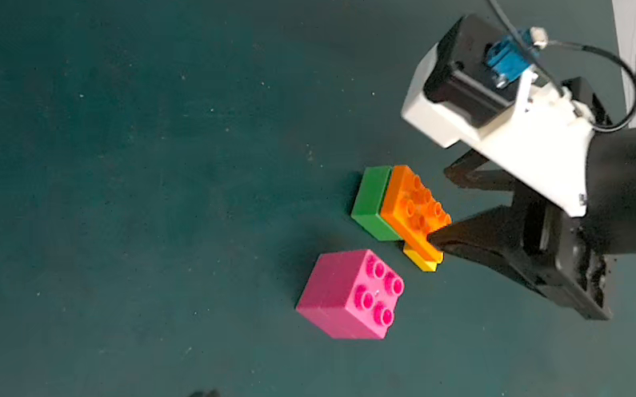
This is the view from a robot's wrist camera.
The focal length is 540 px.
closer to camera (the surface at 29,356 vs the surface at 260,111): The surface at 29,356.
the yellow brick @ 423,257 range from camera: 34.0 centimeters.
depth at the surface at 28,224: 23.3 centimeters.
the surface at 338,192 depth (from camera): 32.6 centimeters.
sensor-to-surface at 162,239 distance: 26.2 centimeters.
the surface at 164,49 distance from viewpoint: 27.0 centimeters.
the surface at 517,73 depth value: 18.7 centimeters.
